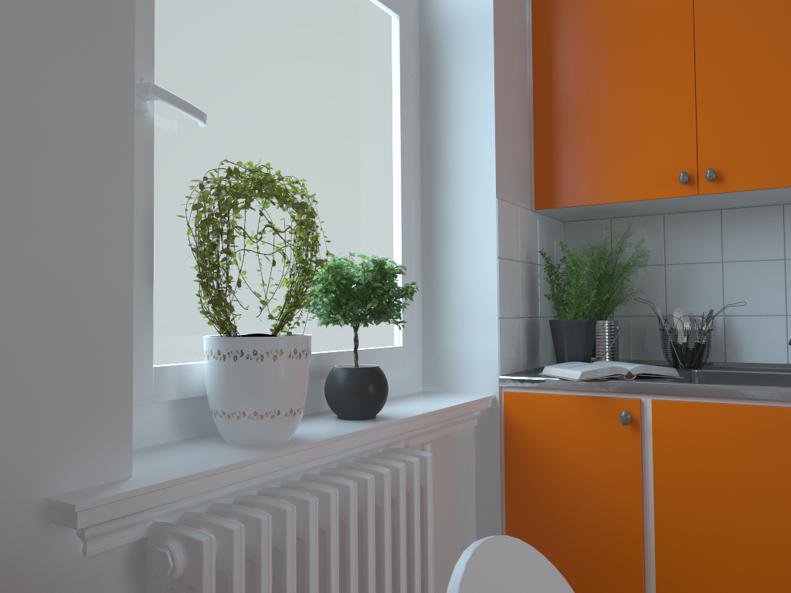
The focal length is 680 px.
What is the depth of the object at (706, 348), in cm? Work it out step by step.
Endpoints: (712, 321), (699, 368)
Physical size ≈ 16.2 cm
Size in the image = √((712 − 699)² + (368 − 321)²) = 49 px
Depth = focal length × physical size / size in the image = 680 × 16.2 / 49 = 224.8 cm
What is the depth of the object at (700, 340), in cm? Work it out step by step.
Endpoints: (701, 318), (696, 368)
Physical size ≈ 17.1 cm
Size in the image = √((701 − 696)² + (368 − 318)²) = 50 px
Depth = focal length × physical size / size in the image = 680 × 17.1 / 50 = 232.6 cm
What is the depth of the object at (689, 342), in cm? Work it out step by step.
Endpoints: (685, 309), (685, 368)
Physical size ≈ 20.0 cm
Size in the image = 368 − 309 = 59 px
Depth = focal length × physical size / size in the image = 680 × 20.0 / 59 = 230.5 cm
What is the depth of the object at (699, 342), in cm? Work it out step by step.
Endpoints: (698, 320), (697, 367)
Physical size ≈ 16.1 cm
Size in the image = √((698 − 697)² + (367 − 320)²) = 47 px
Depth = focal length × physical size / size in the image = 680 × 16.1 / 47 = 232.9 cm
